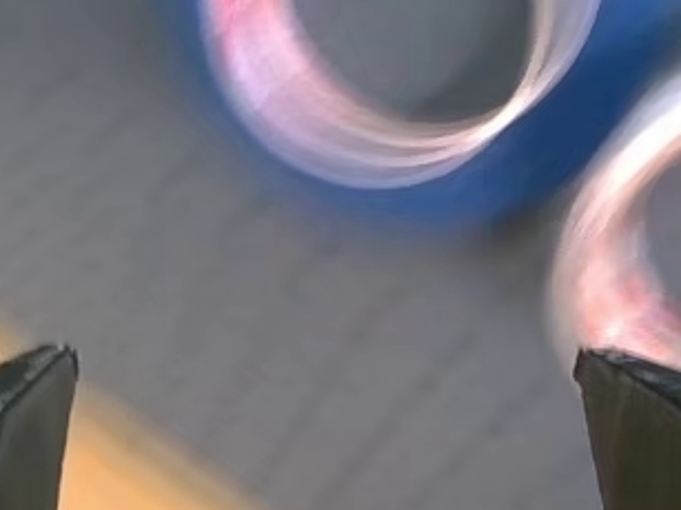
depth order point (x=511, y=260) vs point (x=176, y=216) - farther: point (x=176, y=216)
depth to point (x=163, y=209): 27.4 centimeters
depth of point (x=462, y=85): 21.5 centimeters
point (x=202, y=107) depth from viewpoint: 23.3 centimeters
